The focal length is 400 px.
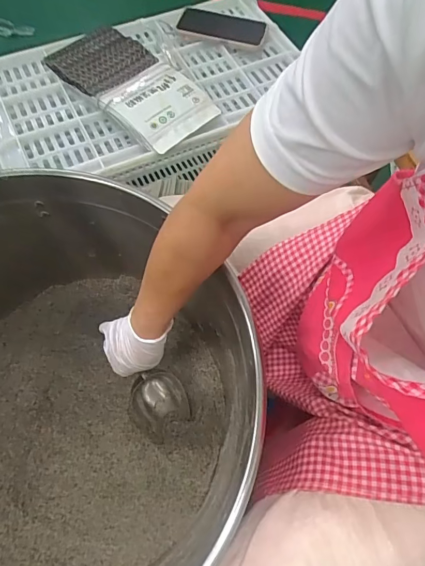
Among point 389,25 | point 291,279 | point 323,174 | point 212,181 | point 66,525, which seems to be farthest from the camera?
point 66,525

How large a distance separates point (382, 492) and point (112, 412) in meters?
0.478

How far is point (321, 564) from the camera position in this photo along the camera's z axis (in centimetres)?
36.9

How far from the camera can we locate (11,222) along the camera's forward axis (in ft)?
1.891

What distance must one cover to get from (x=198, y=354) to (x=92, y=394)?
0.216m

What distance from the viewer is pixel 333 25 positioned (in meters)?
0.209

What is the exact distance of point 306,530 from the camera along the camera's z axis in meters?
0.384

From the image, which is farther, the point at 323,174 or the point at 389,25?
the point at 323,174

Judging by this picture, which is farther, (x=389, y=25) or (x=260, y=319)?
(x=260, y=319)

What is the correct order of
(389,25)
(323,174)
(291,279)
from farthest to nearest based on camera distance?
(291,279) → (323,174) → (389,25)

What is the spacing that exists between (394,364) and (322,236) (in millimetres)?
254

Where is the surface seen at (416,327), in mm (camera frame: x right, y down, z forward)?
(180, 39, 356)

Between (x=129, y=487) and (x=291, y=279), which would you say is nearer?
(x=291, y=279)

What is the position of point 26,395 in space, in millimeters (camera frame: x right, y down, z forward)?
(-318, 193, 692)

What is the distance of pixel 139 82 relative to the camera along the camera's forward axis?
2.168ft

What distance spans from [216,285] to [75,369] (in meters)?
0.381

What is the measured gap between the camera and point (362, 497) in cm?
39.2

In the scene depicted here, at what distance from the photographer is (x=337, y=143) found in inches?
9.37

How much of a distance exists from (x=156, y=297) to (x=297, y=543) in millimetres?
273

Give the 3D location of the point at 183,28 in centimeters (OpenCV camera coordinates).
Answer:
(-5.4, -47.5, 75.2)

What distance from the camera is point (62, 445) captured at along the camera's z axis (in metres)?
0.674

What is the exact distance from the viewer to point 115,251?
65.1 cm

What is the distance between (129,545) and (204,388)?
0.251 metres
